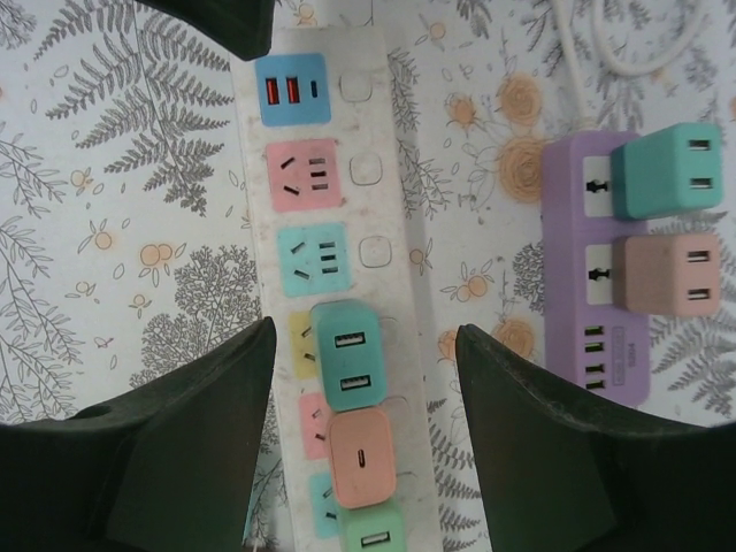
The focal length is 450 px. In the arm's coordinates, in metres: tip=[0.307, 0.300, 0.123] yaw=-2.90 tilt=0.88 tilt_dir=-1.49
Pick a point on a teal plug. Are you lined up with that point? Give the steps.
Teal plug: at (665, 171)
Where the gripper would land if it went straight down: (349, 321)
Offset right in the picture ~ 0.153 m
Offset up in the picture ~ 0.069 m
Picture right, in the arm's axes = (cos(yaw), sin(yaw)) = (cos(-2.90), sin(-2.90)) = (-0.971, -0.239)
Picture up, in the arm's axes = (-sin(yaw), cos(yaw)) = (0.239, -0.971)
Move = offset right * picture right + offset up * picture up = 0.153 * (-0.971, -0.239) + 0.069 * (0.239, -0.971) = (-0.132, -0.104) m
Target = tip + move = (0.307, 0.300) + (-0.132, -0.104) = (0.175, 0.196) m
Length of the move = sqrt((-0.132)**2 + (-0.104)**2) = 0.168 m
Lined up (within 0.02 m)? 0.168 >= 0.02, so no
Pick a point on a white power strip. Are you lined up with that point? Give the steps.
White power strip: at (369, 209)
Where the gripper would land if it went straight down: (349, 321)
Offset right in the picture ~ 0.016 m
Offset up in the picture ~ 0.053 m
Picture right, in the arm's axes = (cos(yaw), sin(yaw)) = (cos(-2.90), sin(-2.90)) = (-0.971, -0.239)
Picture up, in the arm's axes = (-sin(yaw), cos(yaw)) = (0.239, -0.971)
Move = offset right * picture right + offset up * picture up = 0.016 * (-0.971, -0.239) + 0.053 * (0.239, -0.971) = (-0.003, -0.055) m
Target = tip + move = (0.307, 0.300) + (-0.003, -0.055) = (0.304, 0.245) m
Length of the move = sqrt((-0.003)**2 + (-0.055)**2) = 0.055 m
Lined up (within 0.02 m)? 0.055 >= 0.02, so no
